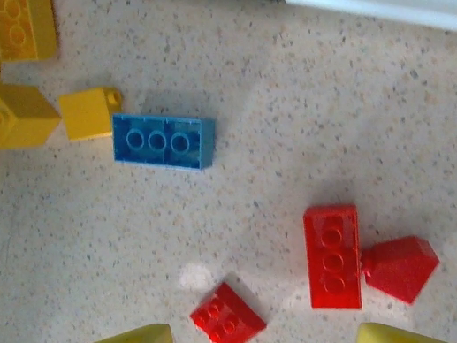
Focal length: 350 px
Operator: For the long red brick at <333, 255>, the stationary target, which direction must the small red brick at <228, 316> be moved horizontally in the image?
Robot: right
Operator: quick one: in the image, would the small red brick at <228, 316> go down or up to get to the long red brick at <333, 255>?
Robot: up
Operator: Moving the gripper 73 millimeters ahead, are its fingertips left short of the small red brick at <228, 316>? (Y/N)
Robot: Y
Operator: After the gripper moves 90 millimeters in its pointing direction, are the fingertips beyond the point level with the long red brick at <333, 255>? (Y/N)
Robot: N
